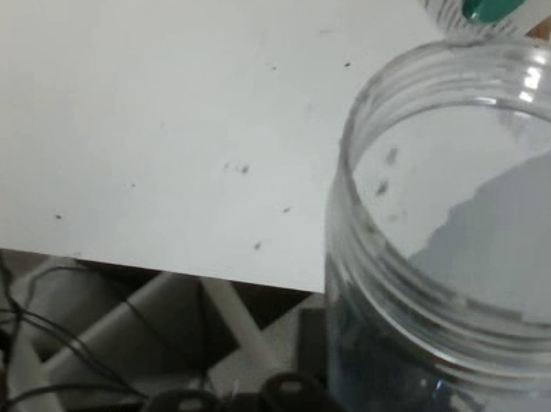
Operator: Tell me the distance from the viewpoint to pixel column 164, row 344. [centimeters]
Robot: ~144.0 cm
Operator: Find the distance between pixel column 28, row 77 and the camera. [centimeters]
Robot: ~37.2 cm
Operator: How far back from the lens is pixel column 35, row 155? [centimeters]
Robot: ~41.9 cm
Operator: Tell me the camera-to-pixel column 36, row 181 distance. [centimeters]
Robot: ~43.6 cm
